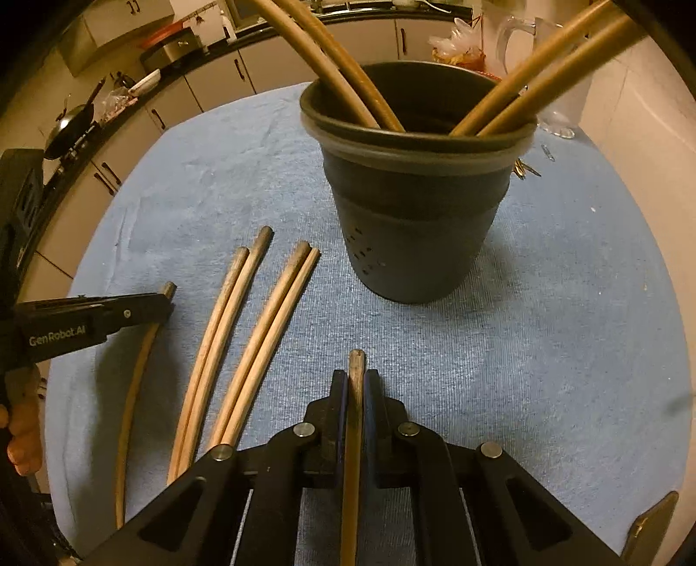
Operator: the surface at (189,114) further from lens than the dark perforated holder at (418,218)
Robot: yep
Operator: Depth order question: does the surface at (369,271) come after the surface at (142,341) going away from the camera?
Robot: nope
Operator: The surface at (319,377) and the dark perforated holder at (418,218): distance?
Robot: 8.9 cm
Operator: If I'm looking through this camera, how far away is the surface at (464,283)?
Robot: Looks like 14.0 cm.
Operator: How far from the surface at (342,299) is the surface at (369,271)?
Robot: It's about 2.7 cm.
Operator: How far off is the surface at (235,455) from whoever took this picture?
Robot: Approximately 6.5 cm.
